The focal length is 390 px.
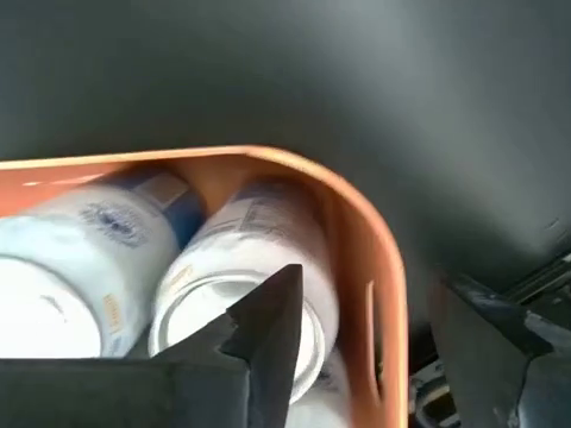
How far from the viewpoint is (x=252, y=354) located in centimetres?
6.2

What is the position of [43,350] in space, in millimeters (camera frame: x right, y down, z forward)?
(-77, 44, 132)

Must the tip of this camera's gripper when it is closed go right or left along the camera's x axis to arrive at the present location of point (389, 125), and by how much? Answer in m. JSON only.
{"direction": "right", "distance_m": 0.038}

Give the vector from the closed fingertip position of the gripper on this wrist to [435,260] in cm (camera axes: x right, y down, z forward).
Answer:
(7.6, 1.2, 13.5)

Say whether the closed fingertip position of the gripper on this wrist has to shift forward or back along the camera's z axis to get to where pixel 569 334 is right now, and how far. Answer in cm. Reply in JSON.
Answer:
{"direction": "back", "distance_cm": 4.6}

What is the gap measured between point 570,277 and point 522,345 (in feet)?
0.66

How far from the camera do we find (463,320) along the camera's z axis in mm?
77

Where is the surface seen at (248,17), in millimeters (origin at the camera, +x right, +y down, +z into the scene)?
(-19, -104, 208)

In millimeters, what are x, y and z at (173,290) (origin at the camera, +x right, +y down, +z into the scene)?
(-38, 26, 137)

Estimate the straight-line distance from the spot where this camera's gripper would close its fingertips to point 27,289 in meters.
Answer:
0.10

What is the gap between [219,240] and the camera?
0.480 ft

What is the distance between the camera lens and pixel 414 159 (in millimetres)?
223

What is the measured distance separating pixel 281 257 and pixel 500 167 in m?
0.16

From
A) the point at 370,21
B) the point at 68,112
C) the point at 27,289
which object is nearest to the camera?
the point at 27,289

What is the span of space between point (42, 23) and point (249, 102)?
11.4cm

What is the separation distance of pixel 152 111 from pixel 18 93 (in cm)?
7.4

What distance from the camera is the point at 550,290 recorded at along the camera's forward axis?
0.711 feet

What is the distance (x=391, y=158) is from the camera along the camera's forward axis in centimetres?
22.4

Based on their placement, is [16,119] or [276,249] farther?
[16,119]

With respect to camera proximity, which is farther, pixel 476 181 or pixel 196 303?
pixel 476 181

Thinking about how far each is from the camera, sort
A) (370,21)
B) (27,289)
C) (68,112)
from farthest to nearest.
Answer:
(68,112) > (370,21) > (27,289)

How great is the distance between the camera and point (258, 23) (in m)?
0.21

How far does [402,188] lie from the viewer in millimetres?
229

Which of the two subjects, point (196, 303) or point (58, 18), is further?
point (58, 18)

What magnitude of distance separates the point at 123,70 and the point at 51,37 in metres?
0.04

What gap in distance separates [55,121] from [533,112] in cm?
27.4

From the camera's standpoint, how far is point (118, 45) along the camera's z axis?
218 mm
